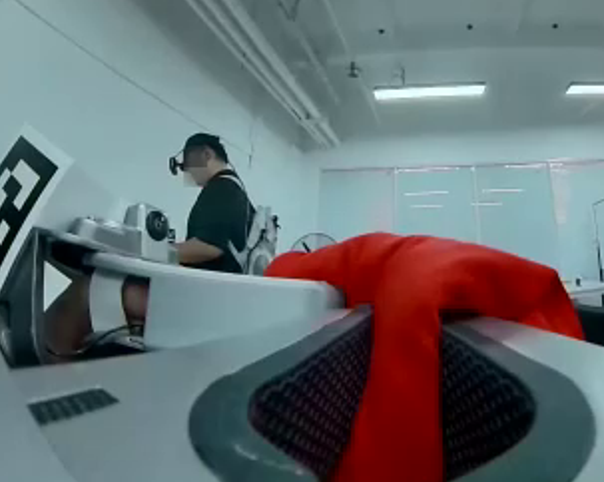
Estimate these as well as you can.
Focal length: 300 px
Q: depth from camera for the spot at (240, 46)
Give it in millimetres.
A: It's 2193 millimetres away.
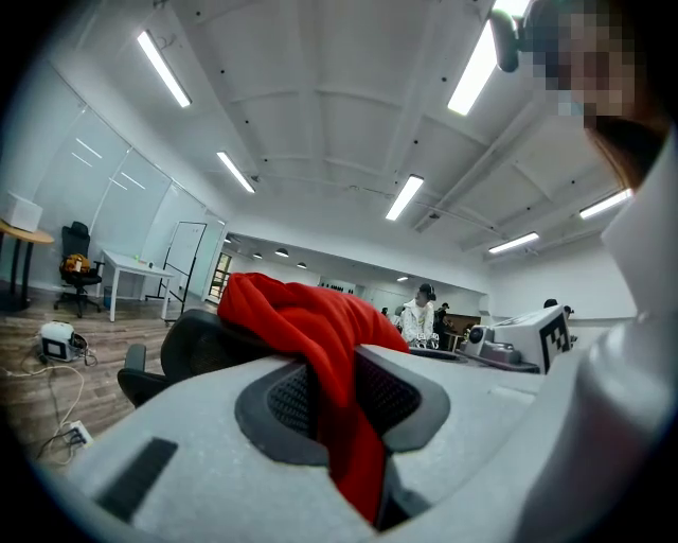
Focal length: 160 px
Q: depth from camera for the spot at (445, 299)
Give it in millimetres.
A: It's 4869 millimetres away.
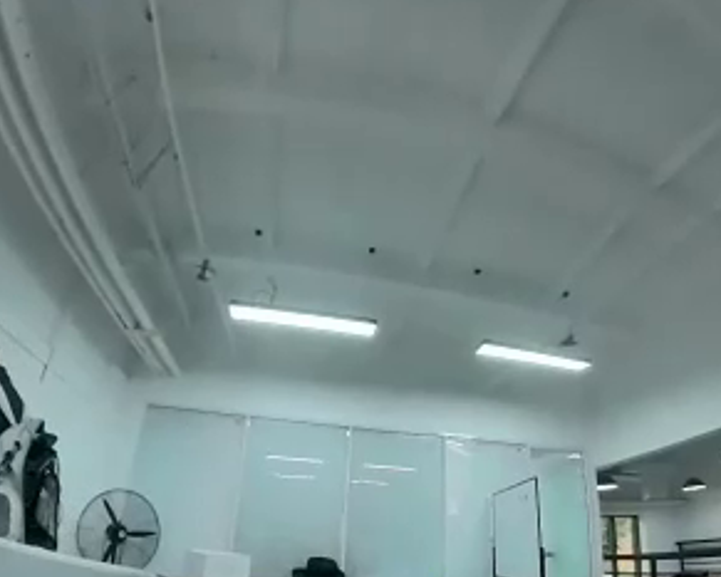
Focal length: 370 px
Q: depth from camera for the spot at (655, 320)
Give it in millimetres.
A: It's 3871 millimetres away.
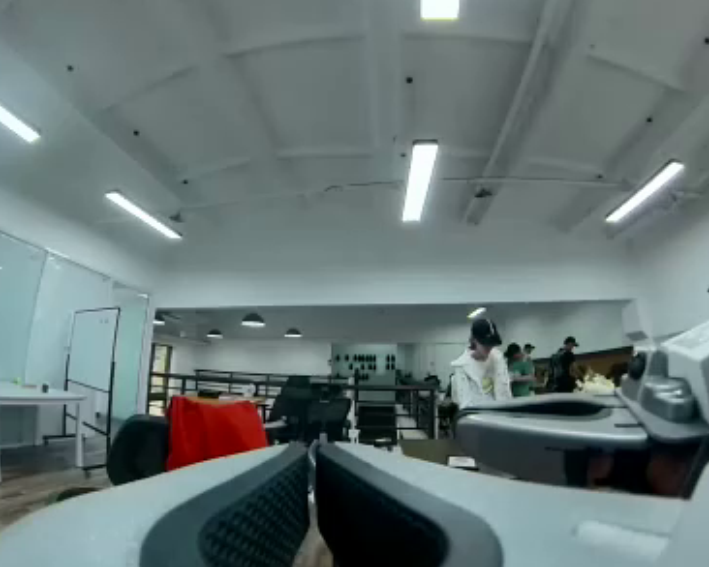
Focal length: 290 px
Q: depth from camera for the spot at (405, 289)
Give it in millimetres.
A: It's 4514 millimetres away.
